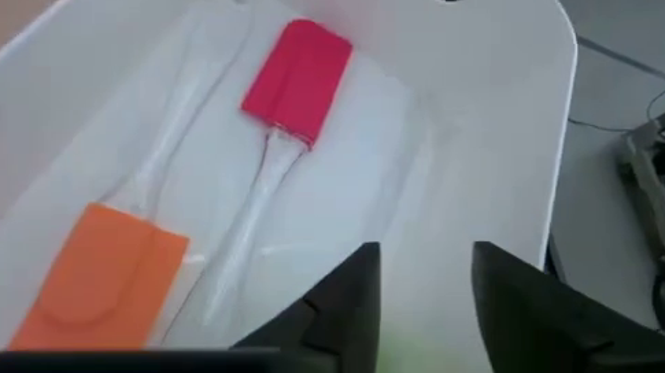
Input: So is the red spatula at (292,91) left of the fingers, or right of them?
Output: Left for the red spatula at (292,91).
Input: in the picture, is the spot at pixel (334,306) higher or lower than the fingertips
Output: The spot at pixel (334,306) is lower in the picture.
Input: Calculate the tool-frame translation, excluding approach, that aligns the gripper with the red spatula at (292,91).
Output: It's 5.0 cm to the left and 2.5 cm up.
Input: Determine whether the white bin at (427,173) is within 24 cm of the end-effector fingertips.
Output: yep
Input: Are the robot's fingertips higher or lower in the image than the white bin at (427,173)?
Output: The robot's fingertips are lower in the image.
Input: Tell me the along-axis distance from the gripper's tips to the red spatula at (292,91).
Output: The red spatula at (292,91): 9.9 cm.
